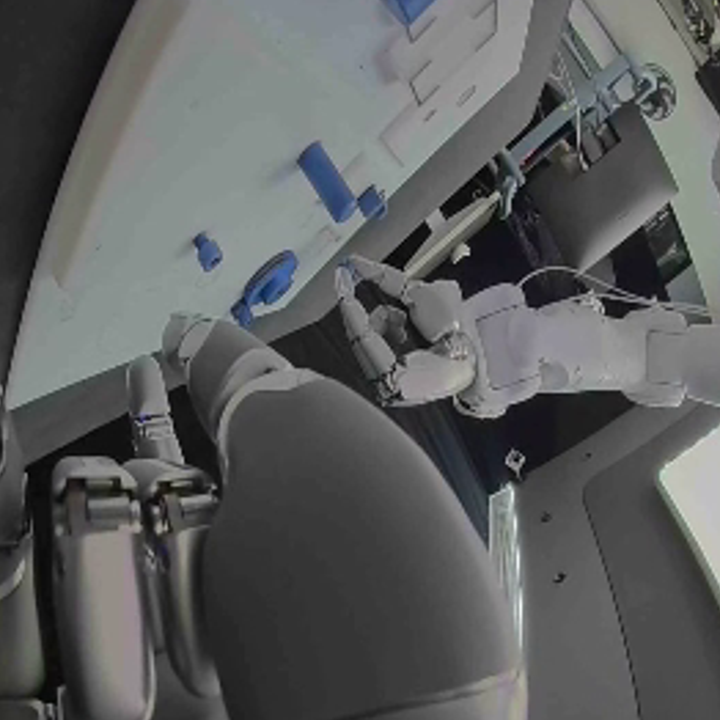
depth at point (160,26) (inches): 3
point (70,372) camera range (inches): 7
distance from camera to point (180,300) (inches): 9
